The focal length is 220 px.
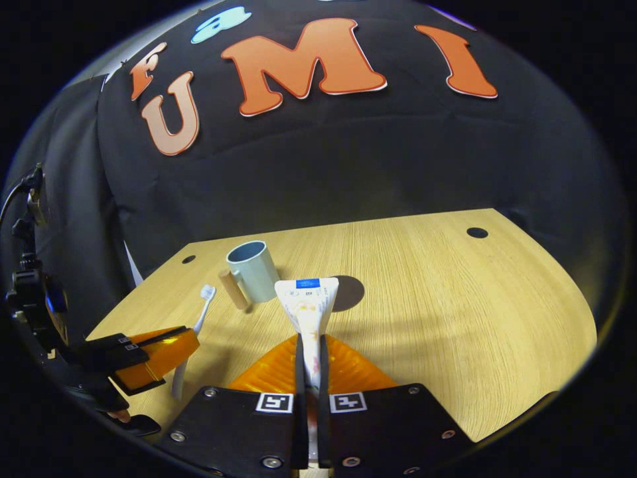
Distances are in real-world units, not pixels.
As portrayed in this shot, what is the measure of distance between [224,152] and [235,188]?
123mm

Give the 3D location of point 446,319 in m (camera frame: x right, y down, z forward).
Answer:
(0.163, 0.113, 0.215)

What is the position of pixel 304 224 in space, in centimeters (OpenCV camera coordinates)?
(-3.9, -4.7, 58.5)

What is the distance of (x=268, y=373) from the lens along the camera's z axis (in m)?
0.085

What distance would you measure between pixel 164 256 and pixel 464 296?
98.0 cm

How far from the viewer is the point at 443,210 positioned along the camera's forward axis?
479 millimetres

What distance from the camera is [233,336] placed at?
0.266 metres

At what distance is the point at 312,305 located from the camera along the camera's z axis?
0.461ft

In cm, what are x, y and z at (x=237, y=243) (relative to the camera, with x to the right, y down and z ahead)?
(-23.7, 1.3, 59.4)

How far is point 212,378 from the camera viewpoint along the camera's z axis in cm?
19.3

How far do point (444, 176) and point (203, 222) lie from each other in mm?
736

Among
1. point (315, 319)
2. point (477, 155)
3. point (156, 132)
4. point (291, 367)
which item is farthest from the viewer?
point (156, 132)

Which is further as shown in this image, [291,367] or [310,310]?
[310,310]

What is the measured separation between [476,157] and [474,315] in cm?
41.0

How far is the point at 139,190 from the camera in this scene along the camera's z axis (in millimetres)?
592

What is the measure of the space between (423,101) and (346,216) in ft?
1.260

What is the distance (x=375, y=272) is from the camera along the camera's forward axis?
0.340 m

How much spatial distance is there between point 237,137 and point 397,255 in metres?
0.487

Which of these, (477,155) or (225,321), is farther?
(477,155)

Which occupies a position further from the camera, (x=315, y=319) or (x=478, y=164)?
(x=478, y=164)

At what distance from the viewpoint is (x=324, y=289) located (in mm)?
151

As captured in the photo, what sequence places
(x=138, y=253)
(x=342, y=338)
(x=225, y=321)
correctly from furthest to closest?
(x=138, y=253) → (x=225, y=321) → (x=342, y=338)

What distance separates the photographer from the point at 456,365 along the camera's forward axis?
0.498 ft
